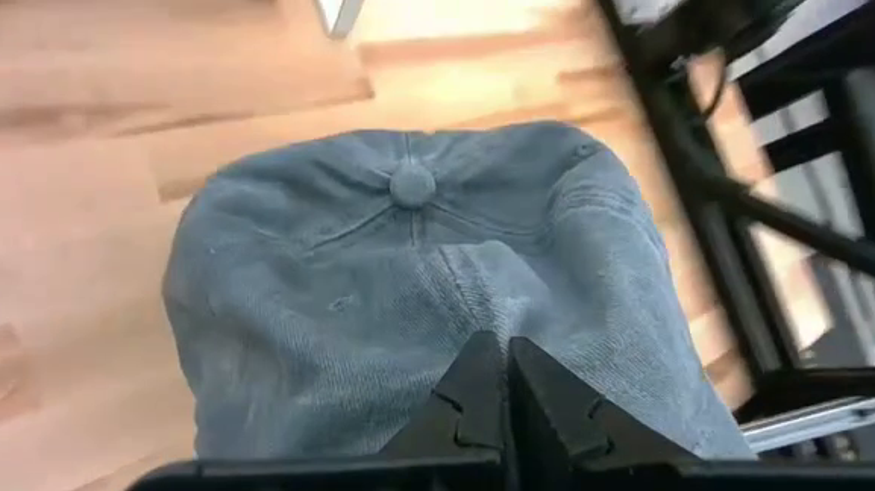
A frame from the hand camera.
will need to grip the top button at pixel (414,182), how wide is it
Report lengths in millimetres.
15 millimetres
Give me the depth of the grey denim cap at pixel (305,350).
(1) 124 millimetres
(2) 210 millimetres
1
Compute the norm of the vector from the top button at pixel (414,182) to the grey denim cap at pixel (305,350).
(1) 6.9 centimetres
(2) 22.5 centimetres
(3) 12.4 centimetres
1
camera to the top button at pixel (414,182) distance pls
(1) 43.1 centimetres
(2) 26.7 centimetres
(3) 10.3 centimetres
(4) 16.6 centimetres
4
